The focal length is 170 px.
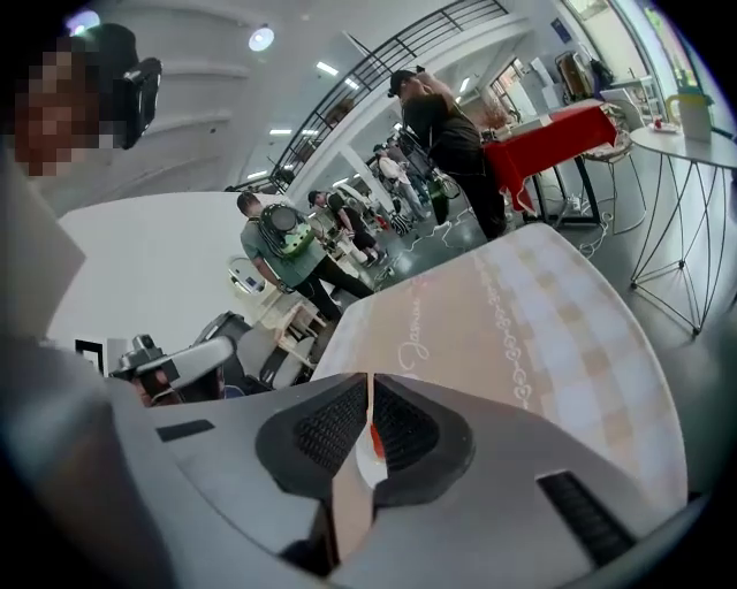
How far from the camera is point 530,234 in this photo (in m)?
0.274

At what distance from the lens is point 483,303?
0.265 m

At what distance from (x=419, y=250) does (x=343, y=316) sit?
1.866 metres

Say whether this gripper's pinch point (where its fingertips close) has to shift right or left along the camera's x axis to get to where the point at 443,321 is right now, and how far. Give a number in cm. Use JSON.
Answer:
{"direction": "right", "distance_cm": 13.9}

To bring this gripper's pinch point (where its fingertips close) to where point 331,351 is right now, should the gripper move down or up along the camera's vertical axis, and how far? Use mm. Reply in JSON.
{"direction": "down", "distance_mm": 124}

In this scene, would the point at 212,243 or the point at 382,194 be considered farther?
the point at 382,194

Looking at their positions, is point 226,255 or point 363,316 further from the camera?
point 226,255

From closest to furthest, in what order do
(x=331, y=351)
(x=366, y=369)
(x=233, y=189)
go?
(x=366, y=369) < (x=331, y=351) < (x=233, y=189)

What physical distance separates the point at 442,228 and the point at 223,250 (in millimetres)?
2989

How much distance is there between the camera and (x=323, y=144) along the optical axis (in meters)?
3.522

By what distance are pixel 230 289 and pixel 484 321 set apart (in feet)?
8.254

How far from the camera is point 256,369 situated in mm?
1032

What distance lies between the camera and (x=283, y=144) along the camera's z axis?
5407 millimetres

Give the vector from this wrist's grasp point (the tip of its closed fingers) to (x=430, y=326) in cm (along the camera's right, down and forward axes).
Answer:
(11.8, 1.4, 20.6)

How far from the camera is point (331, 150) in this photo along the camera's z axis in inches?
142.02

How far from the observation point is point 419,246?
2.277 meters

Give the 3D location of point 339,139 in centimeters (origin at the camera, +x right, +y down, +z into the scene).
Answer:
(-75.9, -362.5, 338.1)

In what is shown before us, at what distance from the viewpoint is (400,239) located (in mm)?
3072

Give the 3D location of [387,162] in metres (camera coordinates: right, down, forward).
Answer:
(0.282, -2.161, 2.552)

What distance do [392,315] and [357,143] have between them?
5121 mm

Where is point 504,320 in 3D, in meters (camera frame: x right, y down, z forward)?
(0.196, 0.044, 0.217)

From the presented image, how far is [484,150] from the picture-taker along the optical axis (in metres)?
0.846

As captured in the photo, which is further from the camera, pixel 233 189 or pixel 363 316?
pixel 233 189

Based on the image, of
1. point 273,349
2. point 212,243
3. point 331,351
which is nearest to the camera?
point 331,351

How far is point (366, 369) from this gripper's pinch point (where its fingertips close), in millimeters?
256

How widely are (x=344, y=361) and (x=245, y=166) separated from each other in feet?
26.640

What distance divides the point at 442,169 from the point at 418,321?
122.9 centimetres
